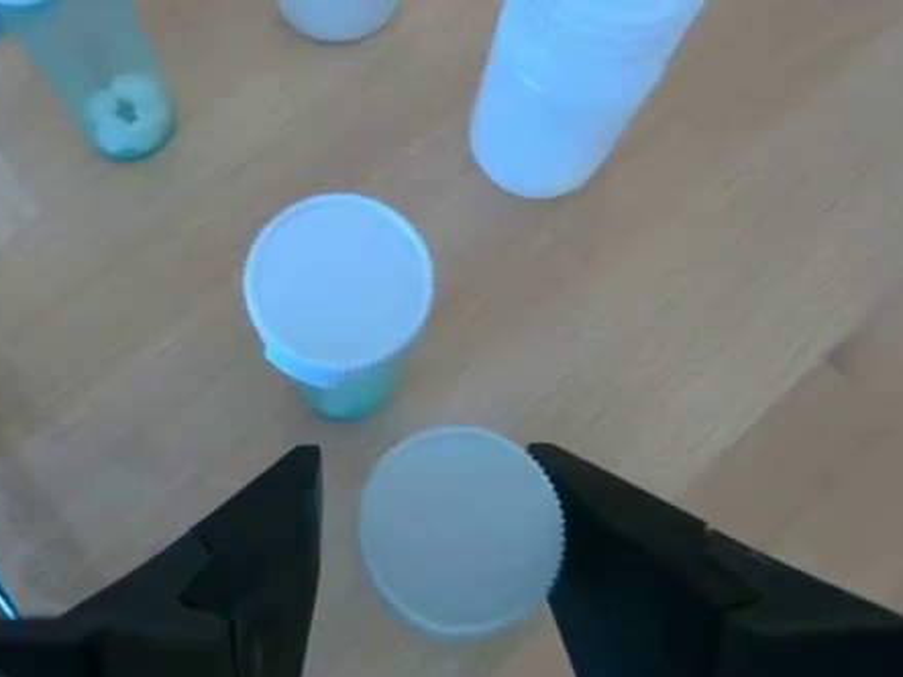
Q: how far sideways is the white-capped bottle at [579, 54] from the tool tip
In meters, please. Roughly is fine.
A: Right: 0.03 m
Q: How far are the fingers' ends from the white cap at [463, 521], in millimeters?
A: 27 mm
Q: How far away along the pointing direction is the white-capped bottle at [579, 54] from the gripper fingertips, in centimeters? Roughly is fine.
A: 3 cm
